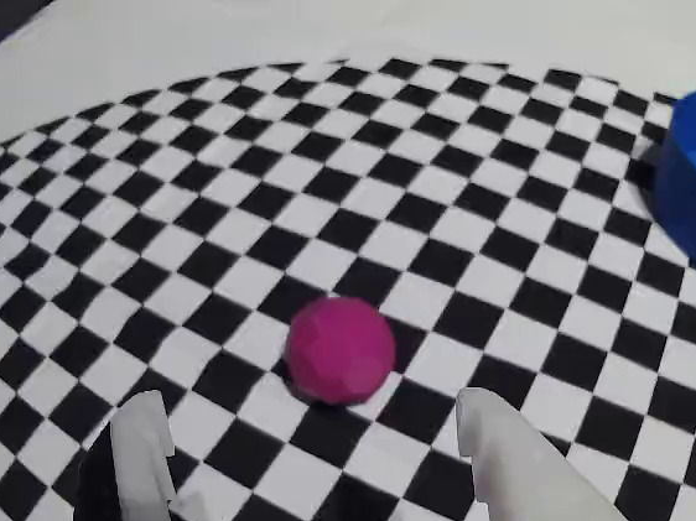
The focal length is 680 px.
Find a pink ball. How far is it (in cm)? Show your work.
Pixel: (341, 349)
Opposite edges: (285, 350), (395, 350)
Span in the image = 395 − 285 = 110 px
True span ≈ 3.4 cm
Depth = focal length × true span ÷ span in the image = 680 × 3.4 ÷ 110 = 21.0 cm
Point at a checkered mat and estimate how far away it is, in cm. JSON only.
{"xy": [450, 186], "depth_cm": 28.7}
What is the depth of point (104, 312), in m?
0.24
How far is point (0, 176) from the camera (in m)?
0.30
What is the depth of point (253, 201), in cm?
28.2
